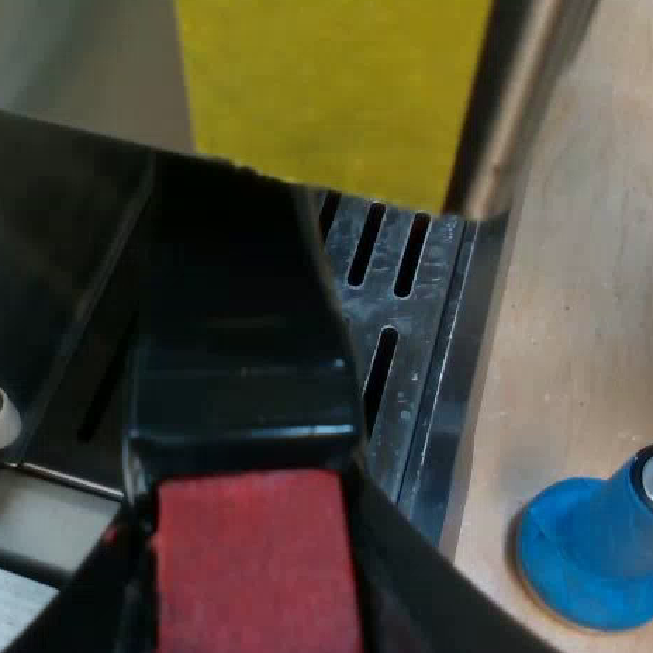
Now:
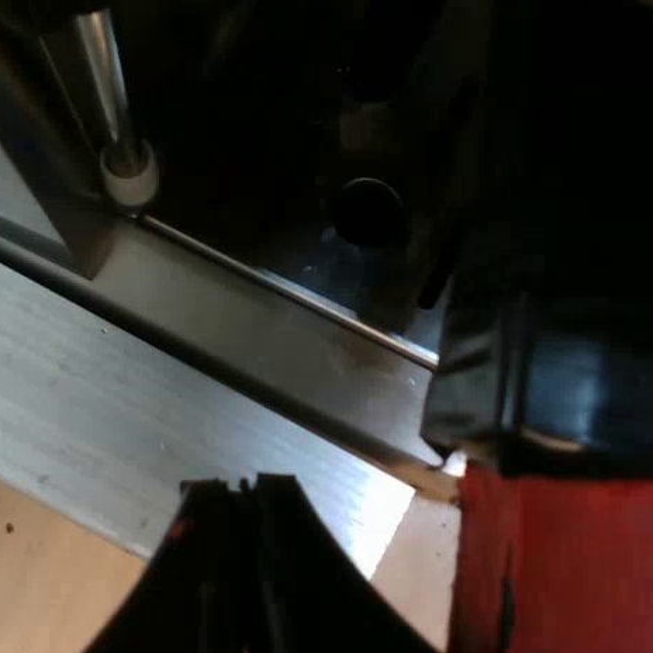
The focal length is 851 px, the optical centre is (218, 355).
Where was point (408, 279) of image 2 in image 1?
hidden
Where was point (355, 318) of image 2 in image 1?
hidden
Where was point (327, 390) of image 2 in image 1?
hidden
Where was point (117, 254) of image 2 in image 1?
[2, 502]
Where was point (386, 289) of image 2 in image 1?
hidden
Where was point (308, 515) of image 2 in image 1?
on the gripper
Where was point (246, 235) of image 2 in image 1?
[118, 465]
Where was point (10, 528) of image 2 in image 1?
out of view
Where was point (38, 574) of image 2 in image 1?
out of view
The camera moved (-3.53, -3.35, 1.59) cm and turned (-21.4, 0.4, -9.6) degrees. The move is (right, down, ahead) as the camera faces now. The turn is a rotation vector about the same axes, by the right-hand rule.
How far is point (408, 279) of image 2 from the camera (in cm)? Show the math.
In image 1: hidden, so can't triangulate
Depth ≈ 22.3 cm
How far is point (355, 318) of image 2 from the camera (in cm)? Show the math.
In image 1: hidden, so can't triangulate
Depth ≈ 22.1 cm
